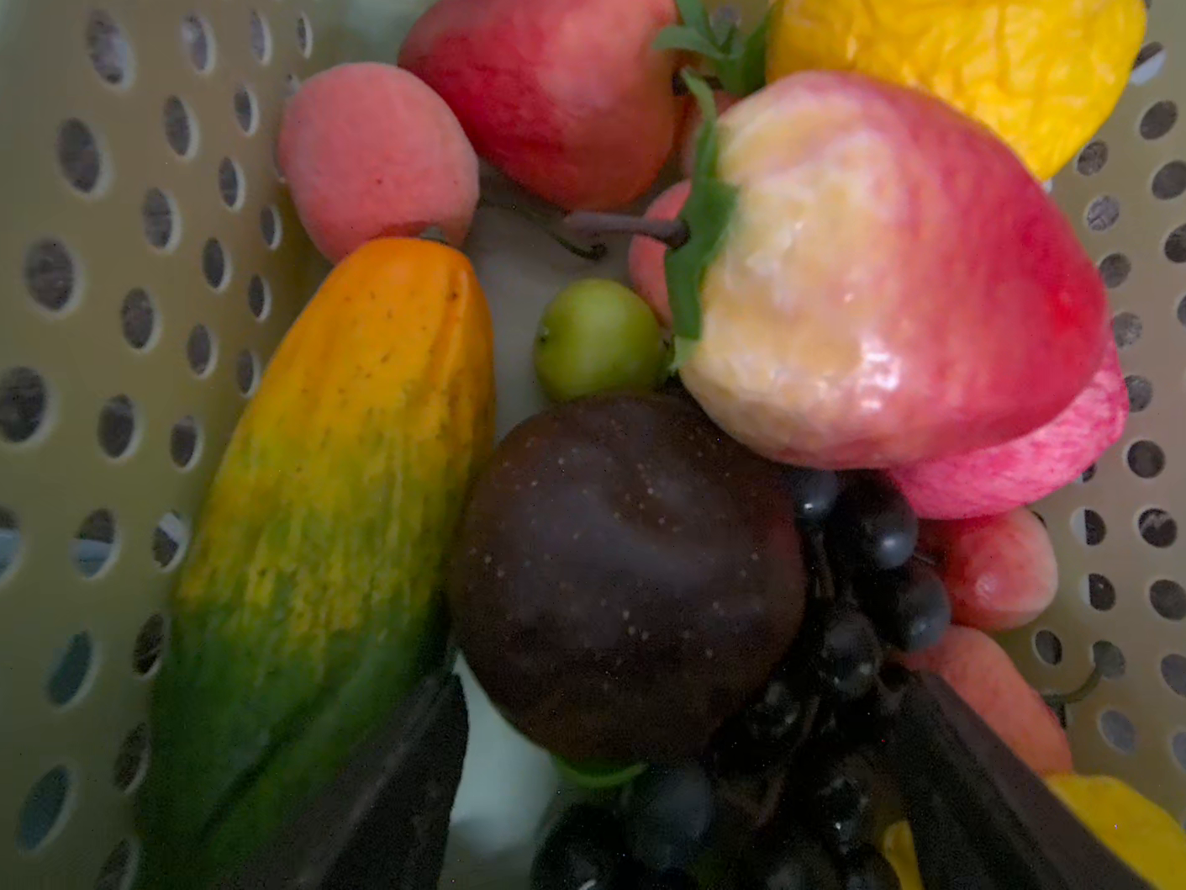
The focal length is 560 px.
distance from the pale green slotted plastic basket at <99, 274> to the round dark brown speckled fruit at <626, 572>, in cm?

7.9 cm

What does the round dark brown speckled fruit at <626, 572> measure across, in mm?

55 mm

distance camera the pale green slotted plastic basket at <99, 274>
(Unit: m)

0.074 m

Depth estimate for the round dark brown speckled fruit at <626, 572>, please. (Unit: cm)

7.8 cm

